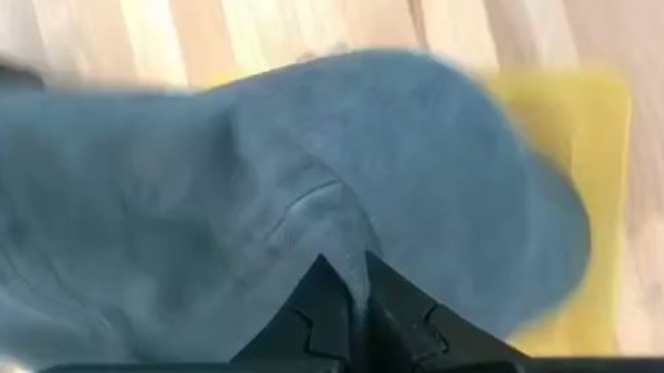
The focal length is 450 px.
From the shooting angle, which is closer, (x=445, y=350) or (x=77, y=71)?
(x=445, y=350)

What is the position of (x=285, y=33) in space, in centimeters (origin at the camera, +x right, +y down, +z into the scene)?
(-3.8, -12.1, 35.3)

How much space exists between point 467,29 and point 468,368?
317 millimetres

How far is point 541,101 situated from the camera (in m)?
0.317

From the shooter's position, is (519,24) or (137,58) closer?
(519,24)

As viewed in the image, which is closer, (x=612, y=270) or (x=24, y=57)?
(x=612, y=270)

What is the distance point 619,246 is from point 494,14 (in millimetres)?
179

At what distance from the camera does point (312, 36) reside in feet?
1.144

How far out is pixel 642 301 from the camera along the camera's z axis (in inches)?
12.22

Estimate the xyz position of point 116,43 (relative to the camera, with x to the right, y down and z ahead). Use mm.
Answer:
(-195, -129, 389)

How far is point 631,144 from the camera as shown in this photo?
1.009 ft

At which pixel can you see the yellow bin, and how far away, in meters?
(601, 180), 0.312 meters

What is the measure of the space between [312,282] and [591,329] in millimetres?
303

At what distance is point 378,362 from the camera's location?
7.7cm

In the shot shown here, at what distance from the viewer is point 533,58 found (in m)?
0.317

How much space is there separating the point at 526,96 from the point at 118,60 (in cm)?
33.9

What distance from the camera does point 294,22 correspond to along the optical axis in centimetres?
35.1

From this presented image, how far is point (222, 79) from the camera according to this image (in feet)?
1.204
